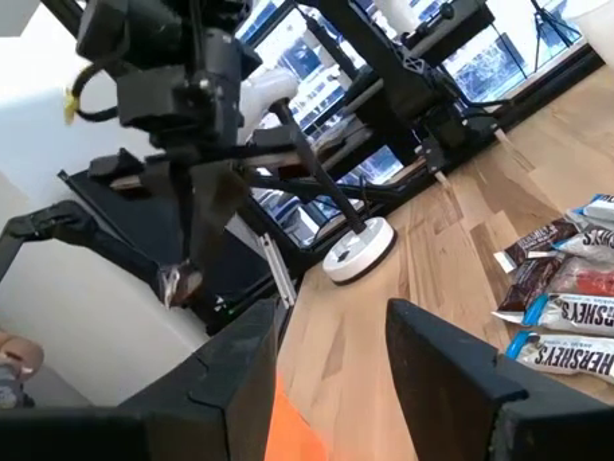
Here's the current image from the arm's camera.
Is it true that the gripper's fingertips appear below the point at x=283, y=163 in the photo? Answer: yes
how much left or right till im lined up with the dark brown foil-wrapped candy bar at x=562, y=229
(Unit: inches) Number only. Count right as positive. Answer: 9
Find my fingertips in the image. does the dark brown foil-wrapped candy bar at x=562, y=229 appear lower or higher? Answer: higher
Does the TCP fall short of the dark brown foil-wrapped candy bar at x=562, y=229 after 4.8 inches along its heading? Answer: yes
